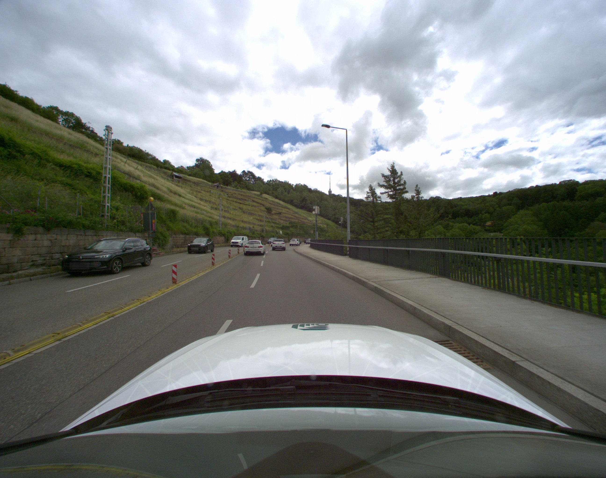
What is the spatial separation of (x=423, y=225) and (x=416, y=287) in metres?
11.8

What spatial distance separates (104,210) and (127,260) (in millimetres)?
5228

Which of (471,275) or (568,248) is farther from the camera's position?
(471,275)

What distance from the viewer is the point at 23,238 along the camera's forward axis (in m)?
9.02

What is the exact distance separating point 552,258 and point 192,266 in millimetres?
14636

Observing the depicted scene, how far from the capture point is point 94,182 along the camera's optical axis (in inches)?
764

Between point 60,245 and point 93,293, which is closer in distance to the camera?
point 93,293

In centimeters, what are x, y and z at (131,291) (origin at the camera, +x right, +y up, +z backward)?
(-548, -165, -705)

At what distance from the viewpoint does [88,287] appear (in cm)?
775

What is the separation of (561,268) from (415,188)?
48.4ft

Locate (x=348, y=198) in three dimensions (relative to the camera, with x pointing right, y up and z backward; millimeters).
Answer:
(3291, 3079, -17862)

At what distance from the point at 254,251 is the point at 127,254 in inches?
395

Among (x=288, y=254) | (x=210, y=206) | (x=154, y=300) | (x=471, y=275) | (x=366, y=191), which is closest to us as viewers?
(x=154, y=300)

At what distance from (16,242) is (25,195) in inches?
183

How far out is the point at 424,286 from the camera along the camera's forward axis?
242 inches

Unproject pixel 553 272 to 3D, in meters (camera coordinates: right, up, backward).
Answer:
(4.83, -0.68, -4.45)

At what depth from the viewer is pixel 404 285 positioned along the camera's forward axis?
642cm

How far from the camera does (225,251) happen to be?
2810cm

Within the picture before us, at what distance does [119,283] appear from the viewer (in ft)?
27.7

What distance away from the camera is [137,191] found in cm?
2241

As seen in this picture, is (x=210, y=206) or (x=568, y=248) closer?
(x=568, y=248)

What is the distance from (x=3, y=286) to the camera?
800 centimetres

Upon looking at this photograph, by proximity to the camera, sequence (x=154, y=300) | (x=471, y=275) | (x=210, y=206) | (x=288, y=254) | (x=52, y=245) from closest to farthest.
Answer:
(x=154, y=300) < (x=471, y=275) < (x=52, y=245) < (x=288, y=254) < (x=210, y=206)
